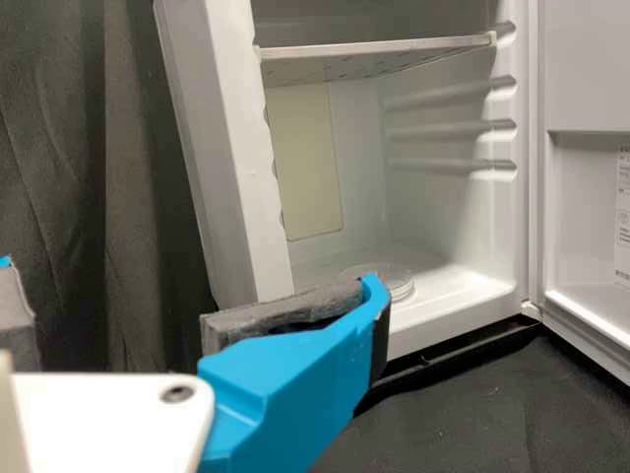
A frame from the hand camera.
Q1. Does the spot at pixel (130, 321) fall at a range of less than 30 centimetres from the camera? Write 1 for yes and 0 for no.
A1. 0

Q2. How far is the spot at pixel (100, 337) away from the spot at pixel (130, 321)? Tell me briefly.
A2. I'd say 6.8 centimetres.

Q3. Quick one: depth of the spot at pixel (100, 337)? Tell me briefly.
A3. 78.1 centimetres from the camera.

